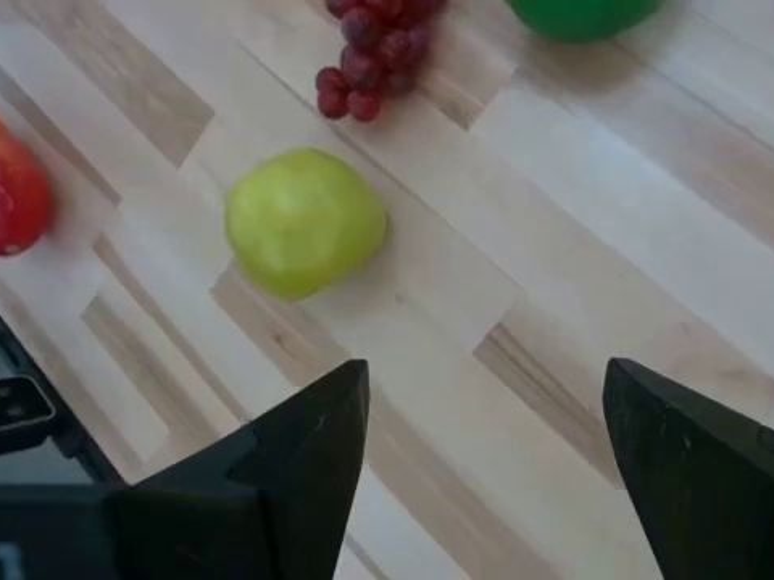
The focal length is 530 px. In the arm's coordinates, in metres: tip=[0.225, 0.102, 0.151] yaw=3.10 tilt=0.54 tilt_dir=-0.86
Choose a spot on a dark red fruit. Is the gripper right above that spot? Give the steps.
Dark red fruit: at (360, 23)
Where the gripper would land: (588, 339)
Error right in the picture ~ -0.098 m
Error up in the picture ~ 0.152 m
Picture right, in the arm's axes = (cos(yaw), sin(yaw)) = (cos(3.10), sin(3.10)) = (-0.999, 0.042)
Picture up, in the arm's axes = (-sin(yaw), cos(yaw)) = (-0.042, -0.999)
Move = error right * picture right + error up * picture up = -0.098 * (-0.999, 0.042) + 0.152 * (-0.042, -0.999) = (0.092, -0.156) m
Target = tip + move = (0.225, 0.102) + (0.092, -0.156) = (0.317, -0.054) m
Distance to move = sqrt(0.092**2 + (-0.156)**2) = 0.181 m
Lined up (within 0.02 m)? 0.181 >= 0.02, so no
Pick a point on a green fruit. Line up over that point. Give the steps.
Green fruit: at (307, 219)
Where the gripper would land: (588, 339)
Error right in the picture ~ -0.117 m
Error up in the picture ~ 0.056 m
Picture right, in the arm's axes = (cos(yaw), sin(yaw)) = (cos(3.10), sin(3.10)) = (-0.999, 0.042)
Picture up, in the arm's axes = (-sin(yaw), cos(yaw)) = (-0.042, -0.999)
Move = error right * picture right + error up * picture up = -0.117 * (-0.999, 0.042) + 0.056 * (-0.042, -0.999) = (0.115, -0.061) m
Target = tip + move = (0.225, 0.102) + (0.115, -0.061) = (0.340, 0.041) m
Distance to move = sqrt(0.115**2 + (-0.061)**2) = 0.130 m
Lined up before moving (within 0.02 m)? 0.130 >= 0.02, so no
